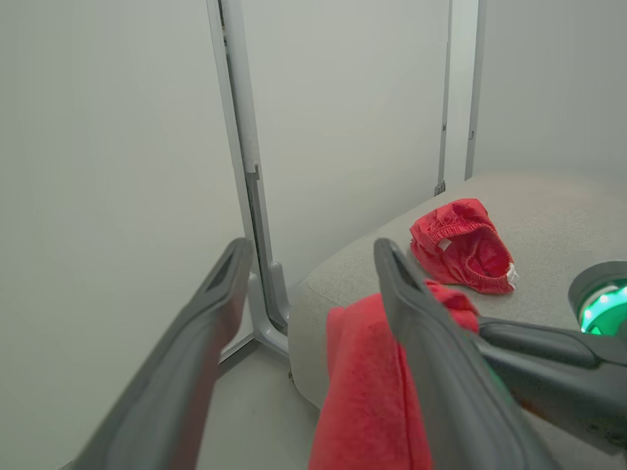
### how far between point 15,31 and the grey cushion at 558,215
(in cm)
96.6 centimetres.

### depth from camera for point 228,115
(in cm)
65.5 centimetres.

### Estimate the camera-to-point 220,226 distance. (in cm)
70.0 centimetres.

